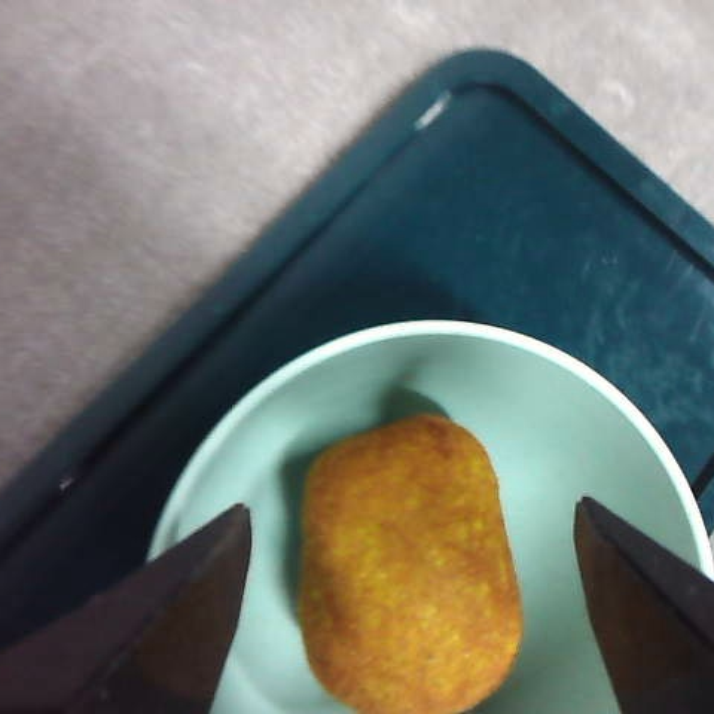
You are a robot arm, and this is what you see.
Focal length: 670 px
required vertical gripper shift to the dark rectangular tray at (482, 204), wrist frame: Up: 4 cm.
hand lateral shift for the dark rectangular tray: Right: 2 cm.
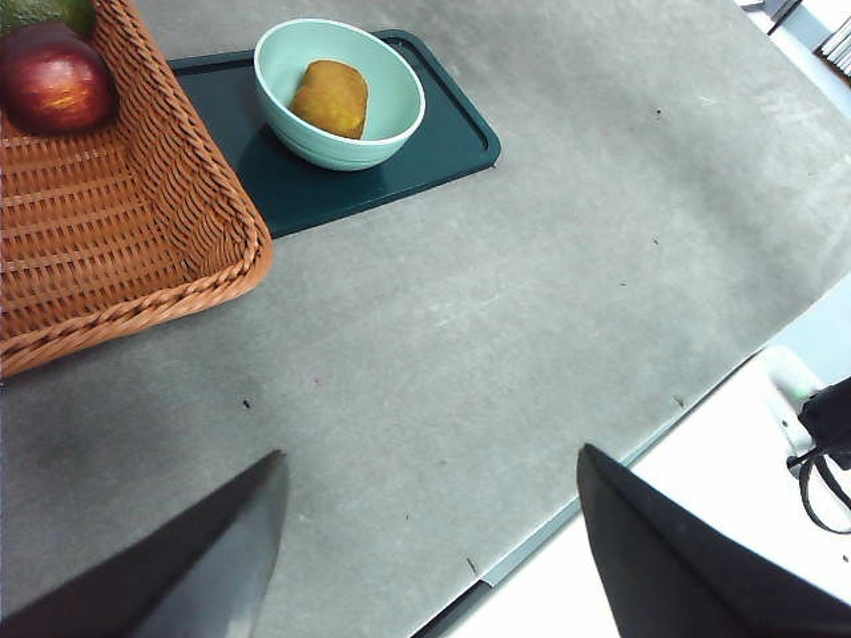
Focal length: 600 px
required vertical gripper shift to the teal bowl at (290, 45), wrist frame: Up: 10 cm.
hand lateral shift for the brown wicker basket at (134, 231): Left: 18 cm.
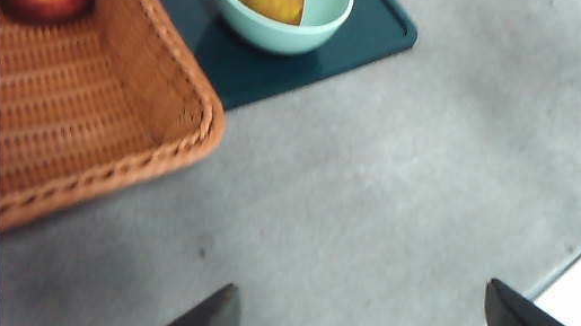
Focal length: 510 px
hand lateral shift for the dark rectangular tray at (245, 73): Left: 10 cm.
